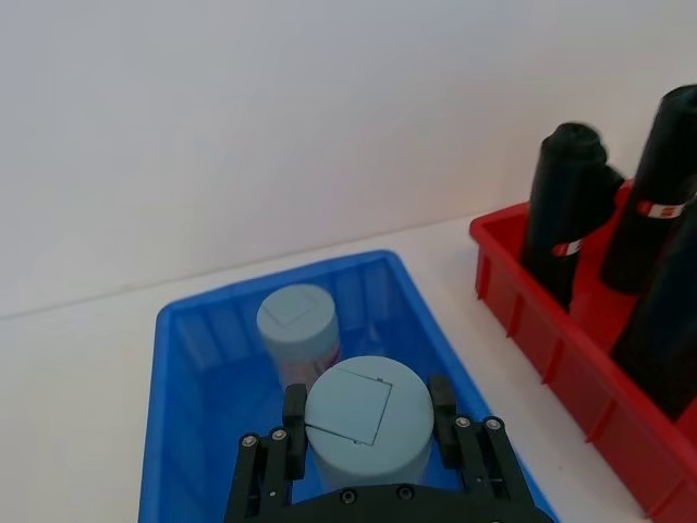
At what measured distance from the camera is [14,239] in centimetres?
35.2

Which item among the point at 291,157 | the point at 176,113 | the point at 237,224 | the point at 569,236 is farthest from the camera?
the point at 237,224

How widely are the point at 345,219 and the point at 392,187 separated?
0.056 metres

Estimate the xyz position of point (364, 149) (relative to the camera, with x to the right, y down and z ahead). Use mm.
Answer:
(13, -96, 392)

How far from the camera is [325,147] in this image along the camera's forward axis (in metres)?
0.380

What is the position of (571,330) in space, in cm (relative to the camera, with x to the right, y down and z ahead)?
(13.1, 4.5, 25.3)

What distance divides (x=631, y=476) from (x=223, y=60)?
37.7 cm

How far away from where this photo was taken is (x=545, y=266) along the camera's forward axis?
0.952ft

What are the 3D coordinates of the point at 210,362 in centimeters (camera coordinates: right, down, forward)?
(-10.5, 8.0, 32.2)

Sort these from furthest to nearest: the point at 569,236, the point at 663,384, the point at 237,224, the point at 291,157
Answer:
the point at 237,224, the point at 291,157, the point at 569,236, the point at 663,384

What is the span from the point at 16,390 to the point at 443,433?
34.1 centimetres

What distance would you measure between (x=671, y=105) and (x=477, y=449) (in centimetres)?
25.6

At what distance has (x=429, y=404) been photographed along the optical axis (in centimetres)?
16.2

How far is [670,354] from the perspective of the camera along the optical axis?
21.0cm

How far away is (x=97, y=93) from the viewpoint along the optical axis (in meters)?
0.306

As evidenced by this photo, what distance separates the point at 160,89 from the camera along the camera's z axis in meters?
0.316

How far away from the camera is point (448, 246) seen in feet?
1.428

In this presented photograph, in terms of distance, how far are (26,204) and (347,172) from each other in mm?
266

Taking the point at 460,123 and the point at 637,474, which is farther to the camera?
the point at 460,123

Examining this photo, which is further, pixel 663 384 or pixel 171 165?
pixel 171 165

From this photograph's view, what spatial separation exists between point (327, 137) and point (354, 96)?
0.042m

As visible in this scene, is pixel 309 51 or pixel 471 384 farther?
pixel 309 51

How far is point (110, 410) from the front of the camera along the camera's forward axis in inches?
12.31
